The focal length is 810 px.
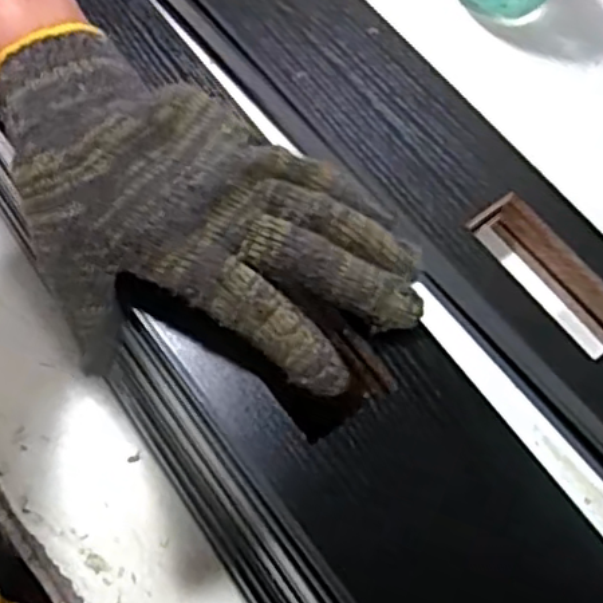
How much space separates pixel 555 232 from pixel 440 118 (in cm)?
11.4

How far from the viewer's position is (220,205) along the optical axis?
1.062 ft

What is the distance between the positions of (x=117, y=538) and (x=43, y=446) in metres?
0.076

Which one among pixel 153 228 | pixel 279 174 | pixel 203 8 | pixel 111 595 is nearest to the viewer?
pixel 153 228

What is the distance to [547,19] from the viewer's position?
71.1cm

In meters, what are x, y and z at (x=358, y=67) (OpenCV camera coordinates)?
(0.040, -0.164, 0.598)

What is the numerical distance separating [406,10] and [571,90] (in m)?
0.155

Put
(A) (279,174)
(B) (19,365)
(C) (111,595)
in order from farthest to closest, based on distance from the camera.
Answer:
(B) (19,365)
(C) (111,595)
(A) (279,174)

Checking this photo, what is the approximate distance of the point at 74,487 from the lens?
492 millimetres

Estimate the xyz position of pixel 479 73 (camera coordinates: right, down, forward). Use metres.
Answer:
(0.143, -0.182, 0.684)

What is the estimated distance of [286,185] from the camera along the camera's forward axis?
343mm

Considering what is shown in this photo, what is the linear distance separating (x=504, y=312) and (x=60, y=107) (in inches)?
12.55

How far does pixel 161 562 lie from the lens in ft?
1.572

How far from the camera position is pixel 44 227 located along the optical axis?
322mm

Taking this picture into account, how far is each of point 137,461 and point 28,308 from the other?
0.443 feet

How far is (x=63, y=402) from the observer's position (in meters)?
0.519

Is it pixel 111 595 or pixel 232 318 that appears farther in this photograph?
pixel 111 595

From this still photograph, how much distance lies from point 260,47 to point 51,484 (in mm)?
339

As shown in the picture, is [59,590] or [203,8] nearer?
[59,590]

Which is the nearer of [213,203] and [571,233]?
[213,203]

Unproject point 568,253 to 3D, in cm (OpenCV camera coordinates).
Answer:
(17.9, -3.0, 55.4)

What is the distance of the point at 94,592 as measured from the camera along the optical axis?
46.5 centimetres

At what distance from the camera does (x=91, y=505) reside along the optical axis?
489 mm
